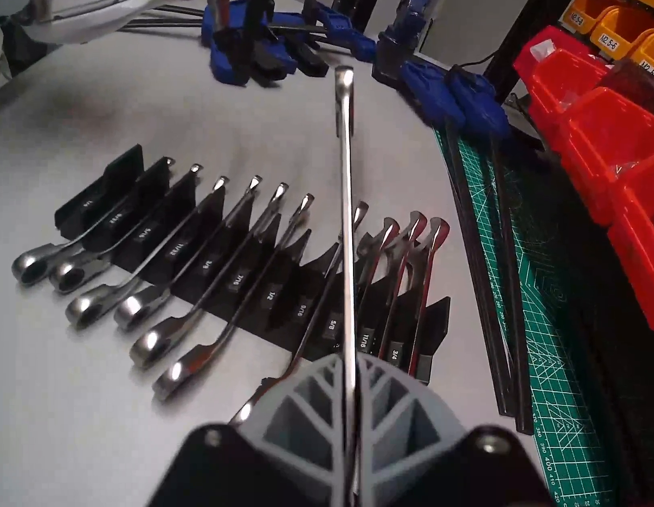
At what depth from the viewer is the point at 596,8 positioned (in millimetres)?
465

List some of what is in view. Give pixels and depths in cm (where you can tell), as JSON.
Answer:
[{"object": "slim chrome wrench", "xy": [345, 202]}, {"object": "green cutting mat", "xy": [550, 304], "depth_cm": 32.0}, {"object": "case", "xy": [104, 192], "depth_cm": 20.8}]

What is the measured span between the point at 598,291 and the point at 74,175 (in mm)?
453

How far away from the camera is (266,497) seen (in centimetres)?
6.1

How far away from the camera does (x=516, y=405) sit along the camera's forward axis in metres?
0.236

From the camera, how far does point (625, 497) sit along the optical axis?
0.672 ft

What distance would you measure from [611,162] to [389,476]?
0.356 metres

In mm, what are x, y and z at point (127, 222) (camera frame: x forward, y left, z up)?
(208, 107, 17)

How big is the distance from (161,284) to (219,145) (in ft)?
0.477

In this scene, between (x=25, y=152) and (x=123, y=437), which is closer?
(x=123, y=437)

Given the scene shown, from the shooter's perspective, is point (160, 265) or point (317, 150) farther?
point (317, 150)

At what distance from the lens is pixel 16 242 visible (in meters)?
0.201

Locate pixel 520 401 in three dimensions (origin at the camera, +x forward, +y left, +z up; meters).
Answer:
(0.235, -0.123, -0.095)

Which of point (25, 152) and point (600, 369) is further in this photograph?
point (600, 369)

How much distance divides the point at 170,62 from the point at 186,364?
0.327m

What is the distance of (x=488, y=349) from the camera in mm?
262

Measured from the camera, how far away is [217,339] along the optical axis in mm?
196

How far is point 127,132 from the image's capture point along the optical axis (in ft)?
0.943
